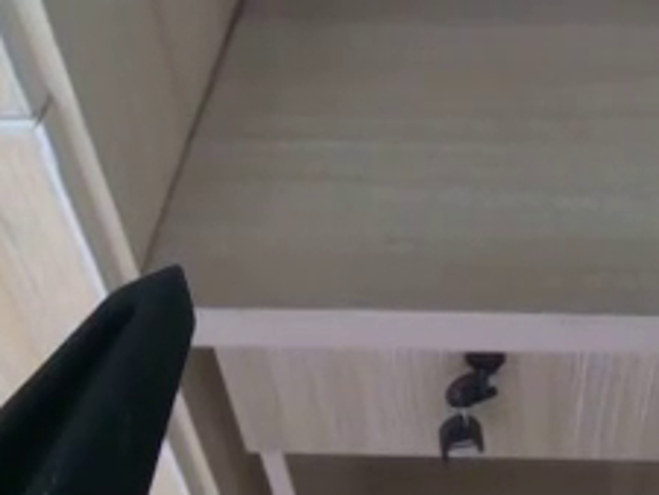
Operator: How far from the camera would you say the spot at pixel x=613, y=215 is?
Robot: ~19.3 in
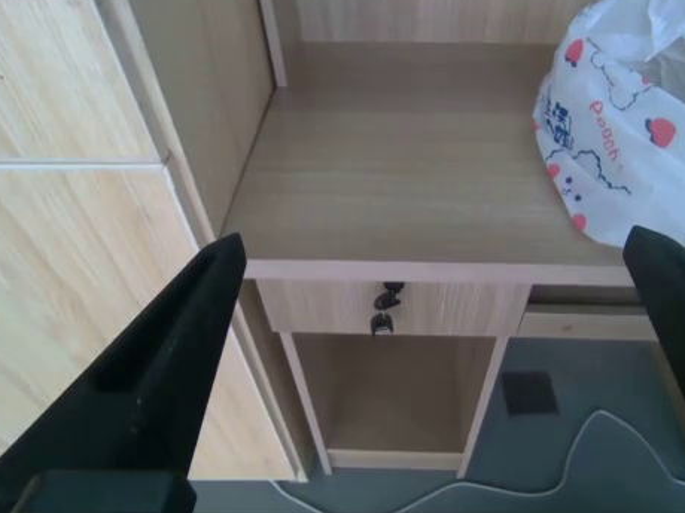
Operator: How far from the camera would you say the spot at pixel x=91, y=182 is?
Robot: ~16.1 in
